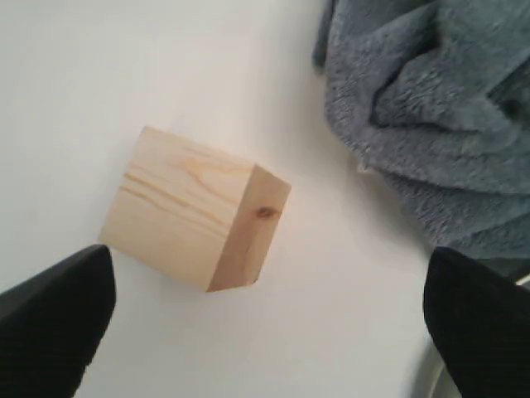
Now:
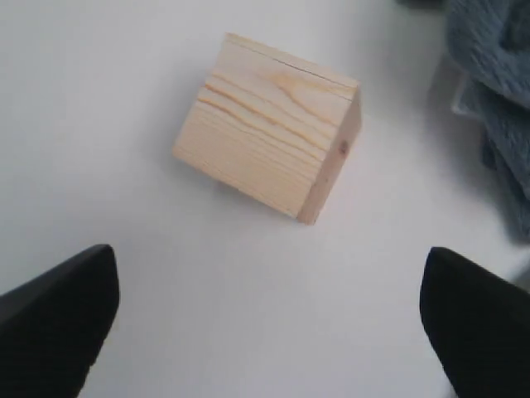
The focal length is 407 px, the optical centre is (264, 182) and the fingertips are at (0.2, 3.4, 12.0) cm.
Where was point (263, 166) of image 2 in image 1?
[177, 245]
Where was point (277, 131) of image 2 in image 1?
[187, 212]
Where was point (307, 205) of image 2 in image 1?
[221, 276]
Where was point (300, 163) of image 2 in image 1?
[208, 240]
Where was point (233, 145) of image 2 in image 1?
[150, 228]
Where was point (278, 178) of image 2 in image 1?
[190, 256]
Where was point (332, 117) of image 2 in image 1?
[233, 195]
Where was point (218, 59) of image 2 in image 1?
[135, 151]
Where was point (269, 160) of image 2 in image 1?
[181, 239]
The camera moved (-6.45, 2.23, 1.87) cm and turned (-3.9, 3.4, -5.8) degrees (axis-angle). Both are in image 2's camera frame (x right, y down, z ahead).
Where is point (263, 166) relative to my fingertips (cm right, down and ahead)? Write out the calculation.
In image 1: (177, 245)
Lens distortion: small
Corrected for the turn = (177, 245) rotated by (3.9, -3.4, 5.8) degrees = (148, 207)
Disparity in x = 148 - 263 = -115 px
Pixels from centre = 148 - 264 = -116 px
Depth = (focal length * move right - pixels from centre * move ahead) / disparity = (407 * (-6.45) - (-116) * 1.87) / (-115) = (-2625.15 - (-216.92)) / (-115) = -2408.23 / (-115) = 20.9 cm
Right of the camera = (x - centre x) * depth / focal length = (263 - 264) * 20.9 / 407 = -0.1 cm
Down from the camera = (y - centre y) * depth / focal length = (166 - 182) * 20.9 / 407 = -0.8 cm
Offset = (right, down, depth) - fingertips = (-0.1, -0.8, 20.9) - (0.2, 3.4, 12.0) = (-0.3, -4.2, 8.9) cm
Between the fingers? no
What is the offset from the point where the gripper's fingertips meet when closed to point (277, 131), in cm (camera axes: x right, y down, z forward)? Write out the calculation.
In image 1: (187, 212)
Lens distortion: small
Corrected for the turn = (187, 212) rotated by (3.9, -3.4, 5.8) degrees = (161, 175)
Disparity in x = 161 - 277 = -116 px
Pixels from centre = 161 - 264 = -103 px
Depth = (focal length * move right - pixels from centre * move ahead) / disparity = (407 * (-6.45) - (-103) * 1.87) / (-116) = (-2625.15 - (-192.61)) / (-116) = -2432.54 / (-116) = 21.0 cm
Right of the camera = (x - centre x) * depth / focal length = (277 - 264) * 21.0 / 407 = 0.7 cm
Down from the camera = (y - centre y) * depth / focal length = (131 - 182) * 21.0 / 407 = -2.6 cm
Offset = (right, down, depth) - fingertips = (0.7, -2.6, 21.0) - (0.2, 3.4, 12.0) = (0.5, -6.0, 9.0) cm
Between the fingers? no
